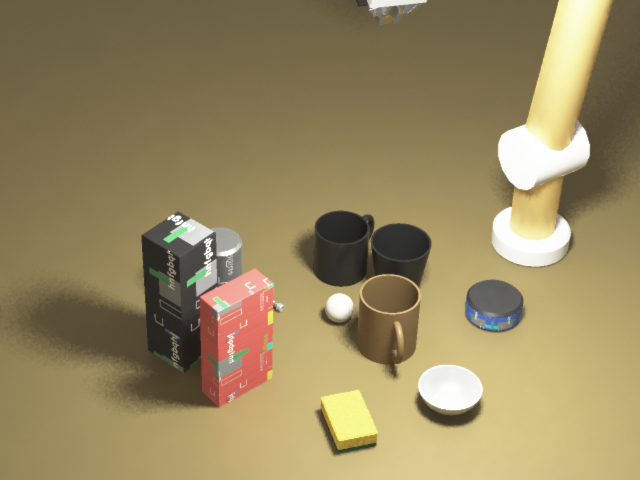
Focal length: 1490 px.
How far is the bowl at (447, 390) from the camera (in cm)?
206.7
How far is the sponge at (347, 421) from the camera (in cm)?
204.4
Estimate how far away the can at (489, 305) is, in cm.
219.6
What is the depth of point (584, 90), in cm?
214.2
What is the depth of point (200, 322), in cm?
200.6
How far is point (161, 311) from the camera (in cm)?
207.6
